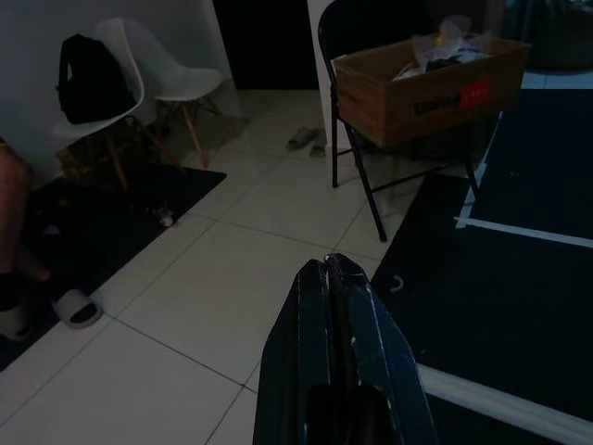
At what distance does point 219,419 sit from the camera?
3.079 ft

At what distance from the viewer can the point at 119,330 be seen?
3.926ft

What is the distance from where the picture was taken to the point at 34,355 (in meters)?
1.172

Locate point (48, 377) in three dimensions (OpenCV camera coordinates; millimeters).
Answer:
(-725, 456, 1101)

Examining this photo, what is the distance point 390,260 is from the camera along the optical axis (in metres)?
1.210

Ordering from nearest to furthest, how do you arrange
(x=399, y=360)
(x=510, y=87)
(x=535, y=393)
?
(x=399, y=360), (x=535, y=393), (x=510, y=87)

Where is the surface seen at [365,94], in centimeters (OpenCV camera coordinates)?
(18.0, -34.2, 102.9)

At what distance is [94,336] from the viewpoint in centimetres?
119.5

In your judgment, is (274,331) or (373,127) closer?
(274,331)

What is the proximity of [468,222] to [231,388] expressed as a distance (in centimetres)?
91.4

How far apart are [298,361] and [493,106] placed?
1.189m

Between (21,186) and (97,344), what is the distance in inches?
20.25

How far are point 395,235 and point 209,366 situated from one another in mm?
719

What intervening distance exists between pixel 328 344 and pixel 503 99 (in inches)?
47.25

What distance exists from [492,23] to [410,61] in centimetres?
31.2

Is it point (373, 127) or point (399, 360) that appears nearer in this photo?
point (399, 360)

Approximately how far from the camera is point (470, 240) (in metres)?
1.220

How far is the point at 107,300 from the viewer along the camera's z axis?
4.283 ft

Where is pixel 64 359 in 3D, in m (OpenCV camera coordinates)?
(-0.706, 0.418, 1.142)

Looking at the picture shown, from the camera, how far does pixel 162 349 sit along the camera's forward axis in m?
1.113

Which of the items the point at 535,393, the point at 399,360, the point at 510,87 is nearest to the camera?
the point at 399,360

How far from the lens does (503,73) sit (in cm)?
101.5

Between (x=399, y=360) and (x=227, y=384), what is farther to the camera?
(x=227, y=384)
